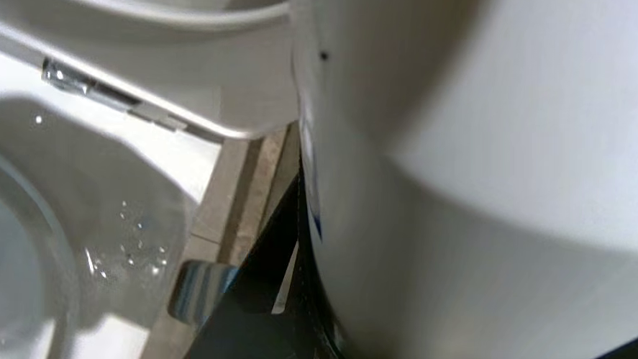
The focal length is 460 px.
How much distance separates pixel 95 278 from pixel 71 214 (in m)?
0.053

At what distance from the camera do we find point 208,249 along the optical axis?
895 mm

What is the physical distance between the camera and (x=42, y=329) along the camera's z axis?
0.402 meters

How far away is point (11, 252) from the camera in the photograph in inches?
15.89

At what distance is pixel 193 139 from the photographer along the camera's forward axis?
44.4 centimetres

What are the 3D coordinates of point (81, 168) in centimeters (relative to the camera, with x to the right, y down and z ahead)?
(-18.3, -0.8, 38.4)

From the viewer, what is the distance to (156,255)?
16.27 inches

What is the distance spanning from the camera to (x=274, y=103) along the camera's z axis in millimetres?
373

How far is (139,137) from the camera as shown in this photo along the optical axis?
41.4 cm

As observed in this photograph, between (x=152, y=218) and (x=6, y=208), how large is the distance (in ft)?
0.343

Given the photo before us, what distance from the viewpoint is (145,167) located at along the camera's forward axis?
41.4 cm

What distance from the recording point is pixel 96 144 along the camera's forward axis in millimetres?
391

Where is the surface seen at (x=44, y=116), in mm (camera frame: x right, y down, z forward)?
(-202, -46, 370)

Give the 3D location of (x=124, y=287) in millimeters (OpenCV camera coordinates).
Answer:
(-158, 89, 394)
